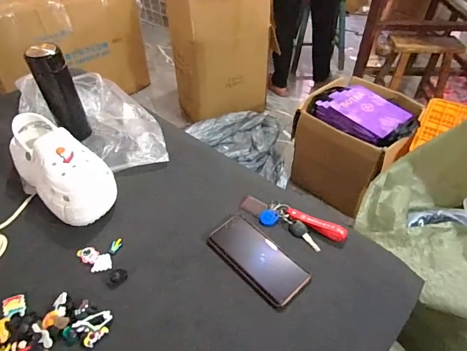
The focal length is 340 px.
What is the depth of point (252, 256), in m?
0.521
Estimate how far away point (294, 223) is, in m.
0.567
